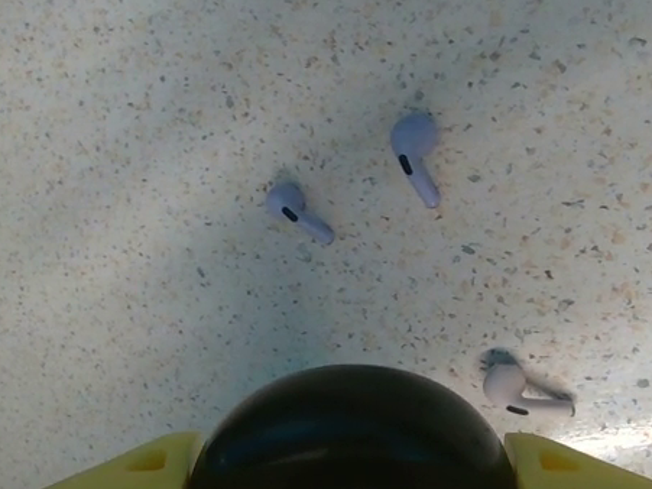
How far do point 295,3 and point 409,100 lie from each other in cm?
5.9

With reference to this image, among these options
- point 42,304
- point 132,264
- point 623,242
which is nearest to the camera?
point 623,242

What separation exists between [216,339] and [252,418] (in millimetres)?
217

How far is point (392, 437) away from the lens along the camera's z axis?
0.235 feet

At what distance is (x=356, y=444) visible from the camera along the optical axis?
0.234 feet

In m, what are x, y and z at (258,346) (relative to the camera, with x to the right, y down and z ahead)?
(-0.033, 0.049, 0.275)

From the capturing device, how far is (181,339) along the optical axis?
0.993 ft

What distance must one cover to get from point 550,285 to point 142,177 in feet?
0.646

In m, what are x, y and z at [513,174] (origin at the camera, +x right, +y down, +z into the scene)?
(0.064, -0.024, 0.190)

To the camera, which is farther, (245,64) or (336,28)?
(245,64)

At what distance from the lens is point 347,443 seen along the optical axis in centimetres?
7.2

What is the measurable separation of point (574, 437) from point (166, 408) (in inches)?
8.74

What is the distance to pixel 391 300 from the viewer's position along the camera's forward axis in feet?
0.750

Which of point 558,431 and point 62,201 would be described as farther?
point 62,201

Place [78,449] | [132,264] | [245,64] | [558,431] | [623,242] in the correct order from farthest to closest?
[78,449]
[132,264]
[245,64]
[558,431]
[623,242]

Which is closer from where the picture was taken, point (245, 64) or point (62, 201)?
point (245, 64)

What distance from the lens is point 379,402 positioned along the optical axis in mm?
74

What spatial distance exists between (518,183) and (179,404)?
22.5 cm

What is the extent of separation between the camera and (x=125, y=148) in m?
0.284

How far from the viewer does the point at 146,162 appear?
27.9 cm

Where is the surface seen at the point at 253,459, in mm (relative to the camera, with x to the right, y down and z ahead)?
(-9, 28, 73)

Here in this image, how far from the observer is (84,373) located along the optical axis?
14.18 inches

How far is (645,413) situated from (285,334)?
15.0 centimetres
